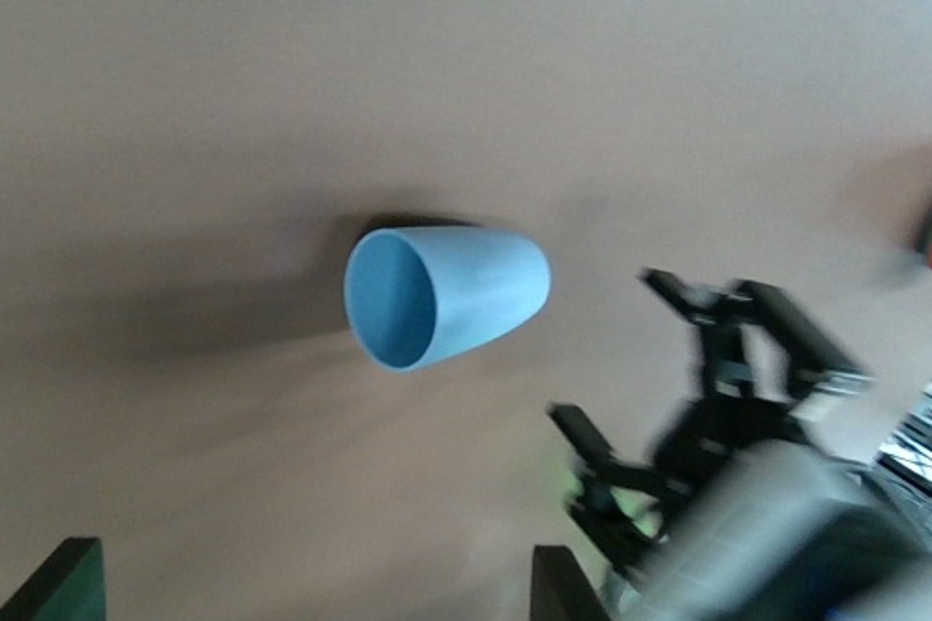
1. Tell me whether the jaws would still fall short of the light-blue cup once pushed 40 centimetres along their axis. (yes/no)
no
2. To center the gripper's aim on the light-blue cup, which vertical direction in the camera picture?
up
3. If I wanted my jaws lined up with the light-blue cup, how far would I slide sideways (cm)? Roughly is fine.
right: 7 centimetres
